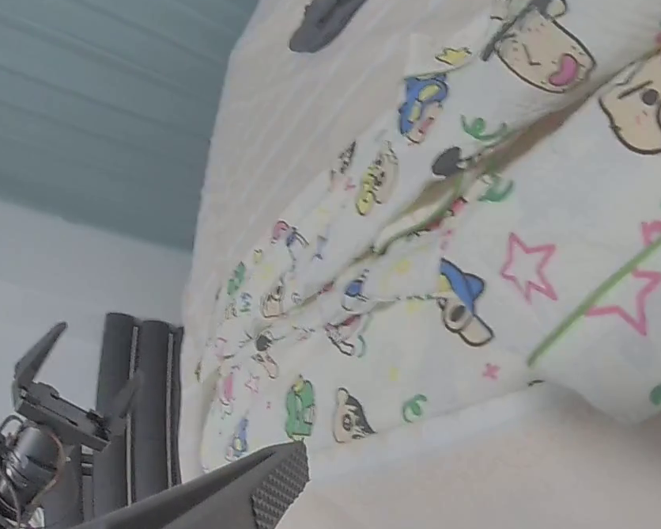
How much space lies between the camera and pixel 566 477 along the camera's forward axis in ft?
0.41

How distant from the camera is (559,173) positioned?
11.7 cm

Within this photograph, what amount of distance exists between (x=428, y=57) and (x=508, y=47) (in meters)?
0.10

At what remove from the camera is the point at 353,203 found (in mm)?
260

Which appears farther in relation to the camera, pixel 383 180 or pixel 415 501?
pixel 383 180

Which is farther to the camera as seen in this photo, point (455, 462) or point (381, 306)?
point (381, 306)

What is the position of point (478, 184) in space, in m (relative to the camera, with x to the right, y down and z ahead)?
(0.069, -0.038, 0.185)

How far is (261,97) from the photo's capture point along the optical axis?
71.1 cm

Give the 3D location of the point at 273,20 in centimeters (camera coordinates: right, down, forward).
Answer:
(-16.0, -53.4, 87.3)

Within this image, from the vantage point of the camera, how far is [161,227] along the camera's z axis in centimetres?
235.4

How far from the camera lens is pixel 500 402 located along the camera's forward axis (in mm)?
158

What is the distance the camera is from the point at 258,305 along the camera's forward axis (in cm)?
37.1

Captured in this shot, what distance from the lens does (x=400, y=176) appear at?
216 millimetres

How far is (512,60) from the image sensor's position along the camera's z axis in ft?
0.45

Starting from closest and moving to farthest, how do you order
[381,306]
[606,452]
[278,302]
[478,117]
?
[606,452], [478,117], [381,306], [278,302]

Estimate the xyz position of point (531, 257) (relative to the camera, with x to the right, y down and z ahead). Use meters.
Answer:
(0.066, -0.002, 0.124)

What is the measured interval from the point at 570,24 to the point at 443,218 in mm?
112

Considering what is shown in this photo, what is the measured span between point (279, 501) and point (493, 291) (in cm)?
9.7

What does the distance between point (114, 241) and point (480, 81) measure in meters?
2.44

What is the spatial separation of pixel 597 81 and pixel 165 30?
181.9cm

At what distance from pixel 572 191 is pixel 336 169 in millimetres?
247

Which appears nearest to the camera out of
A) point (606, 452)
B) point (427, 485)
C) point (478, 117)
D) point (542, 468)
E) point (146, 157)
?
point (606, 452)

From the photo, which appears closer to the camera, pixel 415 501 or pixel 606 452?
pixel 606 452
